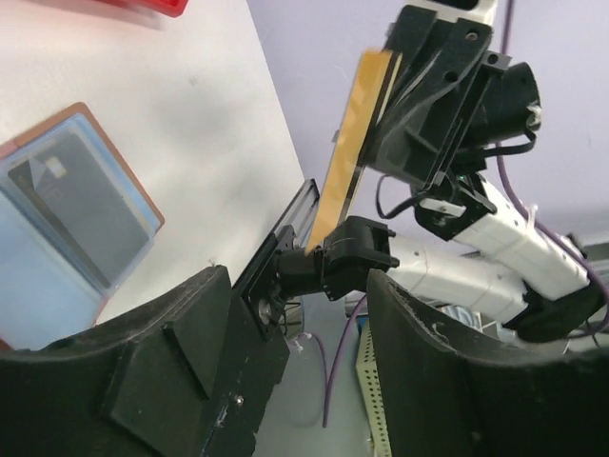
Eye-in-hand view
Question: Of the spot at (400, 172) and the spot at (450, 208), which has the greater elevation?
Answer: the spot at (450, 208)

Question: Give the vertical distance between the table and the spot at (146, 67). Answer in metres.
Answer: 0.000 m

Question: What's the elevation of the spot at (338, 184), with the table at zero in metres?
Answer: 0.167 m

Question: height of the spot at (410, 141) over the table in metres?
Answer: 0.203 m

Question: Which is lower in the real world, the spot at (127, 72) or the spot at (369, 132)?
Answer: the spot at (127, 72)

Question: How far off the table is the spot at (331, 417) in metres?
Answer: 0.029 m

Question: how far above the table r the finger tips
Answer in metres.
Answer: 0.150 m

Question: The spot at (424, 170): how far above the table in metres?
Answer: 0.208 m

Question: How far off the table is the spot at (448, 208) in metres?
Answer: 0.223 m

